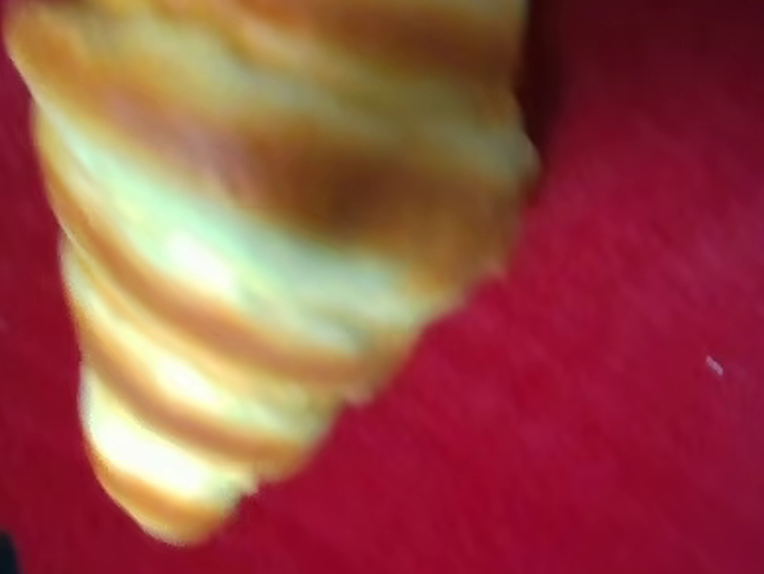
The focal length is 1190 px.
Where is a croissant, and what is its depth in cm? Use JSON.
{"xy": [285, 154], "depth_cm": 17.4}
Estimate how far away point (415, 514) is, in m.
0.265
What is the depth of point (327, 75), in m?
0.174
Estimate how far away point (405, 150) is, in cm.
18.1
